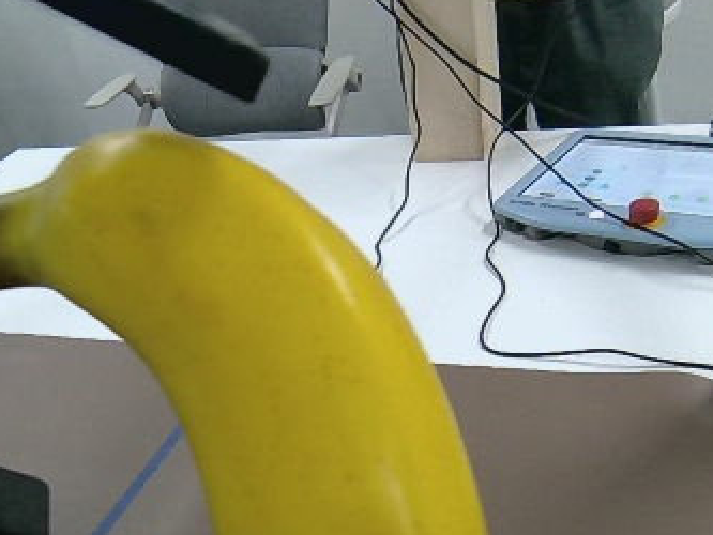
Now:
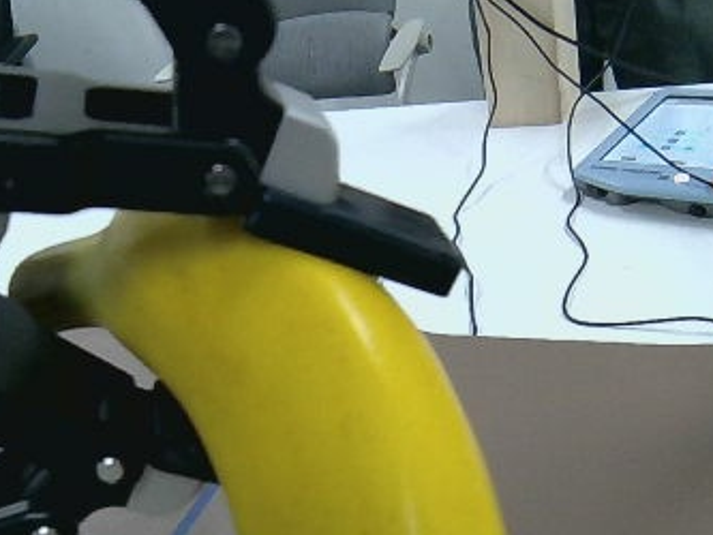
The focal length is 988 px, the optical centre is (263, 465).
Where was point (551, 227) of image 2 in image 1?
[471, 260]
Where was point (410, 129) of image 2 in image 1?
[336, 160]
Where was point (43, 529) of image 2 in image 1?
moved
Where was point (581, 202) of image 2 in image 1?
[500, 236]
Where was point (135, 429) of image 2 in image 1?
moved
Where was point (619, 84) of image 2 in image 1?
[540, 124]
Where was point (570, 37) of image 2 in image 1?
[493, 75]
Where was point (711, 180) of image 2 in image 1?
[625, 217]
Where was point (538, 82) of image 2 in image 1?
[461, 117]
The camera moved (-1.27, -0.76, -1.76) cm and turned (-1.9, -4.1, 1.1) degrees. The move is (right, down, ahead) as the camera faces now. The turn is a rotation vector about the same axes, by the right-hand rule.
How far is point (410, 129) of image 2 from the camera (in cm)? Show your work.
Match in image 1: (336, 160)
Lens distortion: small
Corrected for the turn = (336, 160) rotated by (1.9, 4.1, -1.1) degrees = (402, 119)
Parallax in y = 119 - 129 = -10 px
Pixels from centre = 119 - 465 = -346 px
Depth = (focal length × move down - pixels from centre × move ahead) / parallax = (988 × (-0.76) - (-346) × (-1.76)) / (-10) = (-750.88 - 608.96) / (-10) = -1359.84 / (-10) = 136.0 cm
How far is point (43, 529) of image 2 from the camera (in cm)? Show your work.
Match in image 1: it moved, so can't triangulate
Estimated depth ≈ 17.7 cm
